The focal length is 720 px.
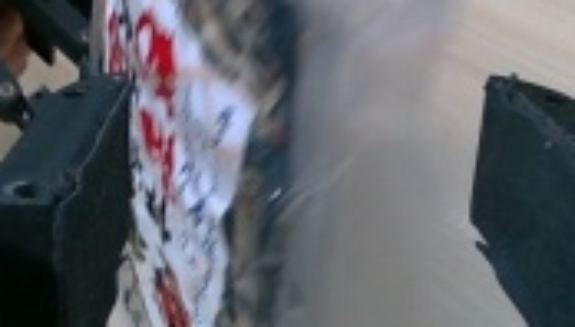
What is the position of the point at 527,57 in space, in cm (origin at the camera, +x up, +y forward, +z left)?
(4.6, 31.3, -10.2)

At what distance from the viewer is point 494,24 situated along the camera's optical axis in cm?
33.4

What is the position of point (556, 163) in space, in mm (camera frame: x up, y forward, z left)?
(0, 84, -30)

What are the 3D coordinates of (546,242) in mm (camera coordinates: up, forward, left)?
(-9, 87, -30)

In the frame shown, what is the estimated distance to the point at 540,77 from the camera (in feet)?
0.994

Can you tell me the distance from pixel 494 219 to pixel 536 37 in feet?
0.792

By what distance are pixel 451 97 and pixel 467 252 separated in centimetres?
7.7

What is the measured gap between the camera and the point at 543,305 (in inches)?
3.52

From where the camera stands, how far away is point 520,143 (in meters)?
0.092

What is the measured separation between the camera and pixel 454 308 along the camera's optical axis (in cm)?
25.6

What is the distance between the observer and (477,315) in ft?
0.826

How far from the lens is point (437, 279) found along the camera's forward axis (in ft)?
0.872

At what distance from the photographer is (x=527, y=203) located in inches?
3.58

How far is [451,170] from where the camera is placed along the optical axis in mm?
293
